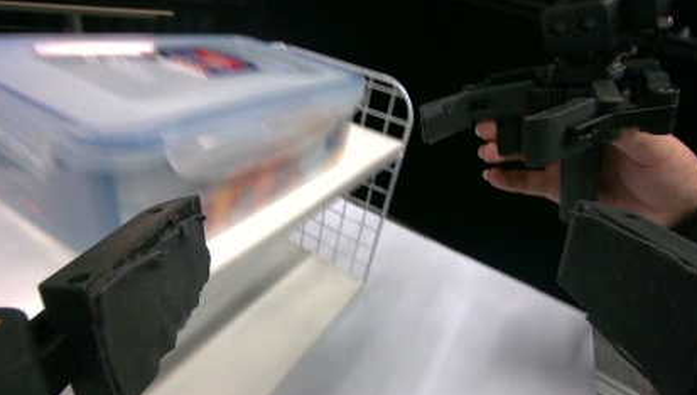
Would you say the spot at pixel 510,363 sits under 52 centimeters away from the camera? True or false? True.
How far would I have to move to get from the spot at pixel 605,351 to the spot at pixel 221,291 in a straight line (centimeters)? Roughly 46 centimeters.
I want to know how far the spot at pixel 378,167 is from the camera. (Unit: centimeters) Close to 32 centimeters.
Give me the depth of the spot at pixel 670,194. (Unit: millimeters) Roughly 255 millimeters from the viewpoint.
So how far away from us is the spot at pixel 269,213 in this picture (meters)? Estimated at 0.23 meters.
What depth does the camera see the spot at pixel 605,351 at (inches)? Close to 17 inches.
